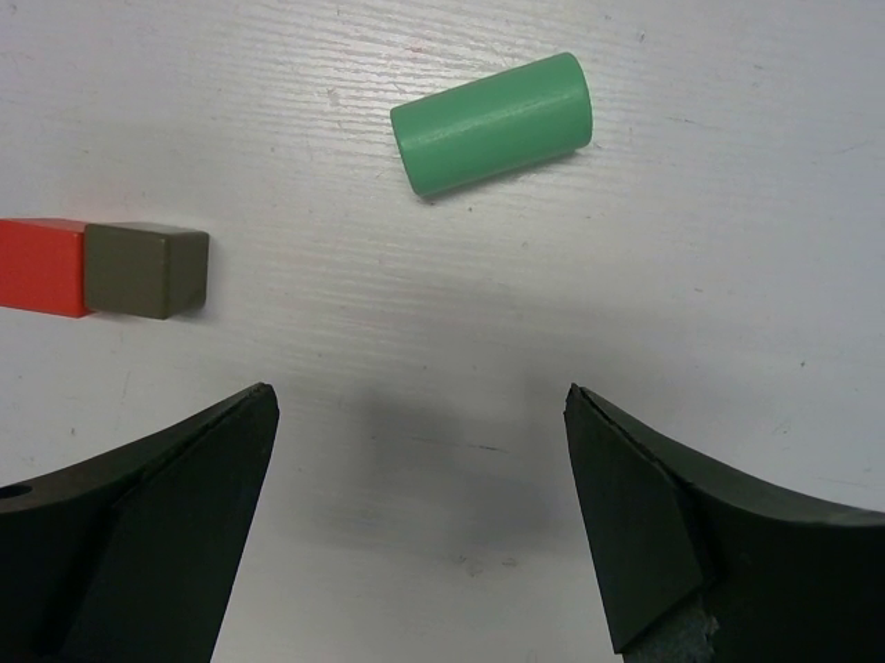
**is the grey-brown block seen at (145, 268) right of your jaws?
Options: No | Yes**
No

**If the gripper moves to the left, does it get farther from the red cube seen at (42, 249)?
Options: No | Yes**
No

